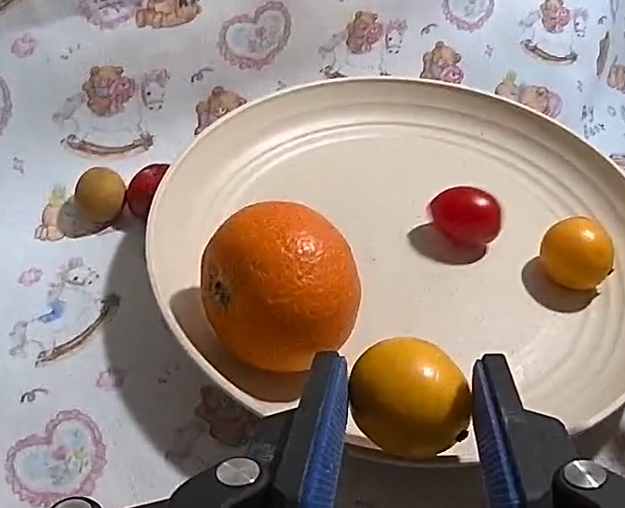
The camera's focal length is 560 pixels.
The point at (43, 501) closer than 3 in to the lens? -> No.
What's the camera depth reading for the point at (355, 2)? -> 10.0 in.
Along the viewing direction, how far away is the point at (587, 274)? -> 7.3 in.
camera to the point at (132, 330) distance pls -> 7.5 in.
